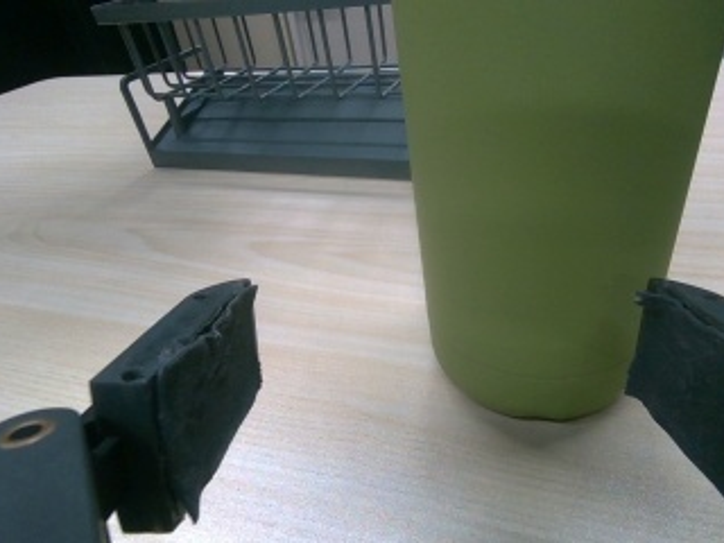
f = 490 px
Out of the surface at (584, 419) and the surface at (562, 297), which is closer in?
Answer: the surface at (562, 297)
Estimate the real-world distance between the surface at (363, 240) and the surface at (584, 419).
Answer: 13.6 centimeters
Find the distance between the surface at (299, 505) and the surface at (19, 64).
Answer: 159.2 centimeters
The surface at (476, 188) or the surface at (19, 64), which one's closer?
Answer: the surface at (476, 188)
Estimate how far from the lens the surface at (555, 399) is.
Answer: 14.0 centimeters
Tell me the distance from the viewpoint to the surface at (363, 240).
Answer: 24.7 centimeters
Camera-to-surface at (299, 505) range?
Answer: 14.1 centimeters
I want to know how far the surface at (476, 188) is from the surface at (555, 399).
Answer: 7.0 centimeters
